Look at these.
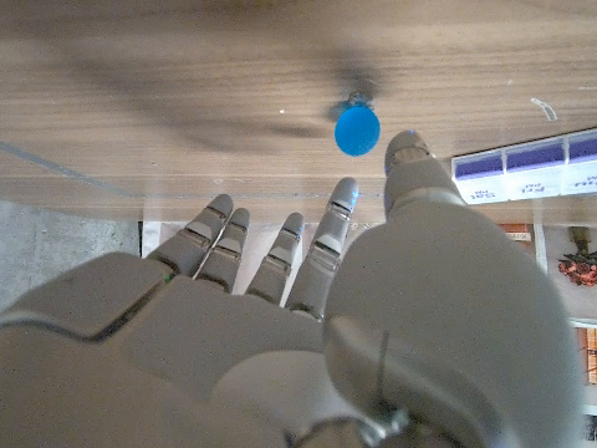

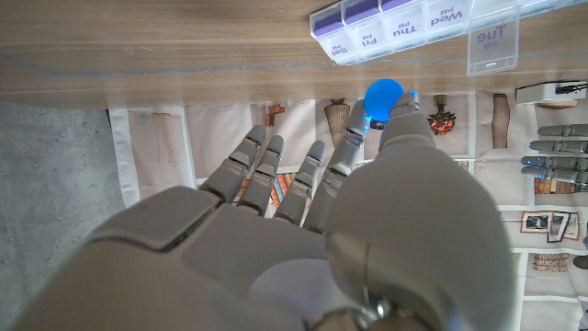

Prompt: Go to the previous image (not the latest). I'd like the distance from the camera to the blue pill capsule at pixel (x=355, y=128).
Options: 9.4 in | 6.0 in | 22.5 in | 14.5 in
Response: 6.0 in

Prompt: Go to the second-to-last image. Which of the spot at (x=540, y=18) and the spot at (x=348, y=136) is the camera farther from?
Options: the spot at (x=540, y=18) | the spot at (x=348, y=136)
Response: the spot at (x=348, y=136)

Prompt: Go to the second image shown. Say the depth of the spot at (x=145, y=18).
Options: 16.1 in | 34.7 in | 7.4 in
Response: 7.4 in

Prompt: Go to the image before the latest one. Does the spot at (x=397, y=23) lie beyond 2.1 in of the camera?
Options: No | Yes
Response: Yes

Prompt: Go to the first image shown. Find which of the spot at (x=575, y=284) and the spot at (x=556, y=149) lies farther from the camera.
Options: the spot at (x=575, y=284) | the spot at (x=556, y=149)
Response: the spot at (x=575, y=284)

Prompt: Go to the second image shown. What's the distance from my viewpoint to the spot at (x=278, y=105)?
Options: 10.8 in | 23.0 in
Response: 23.0 in

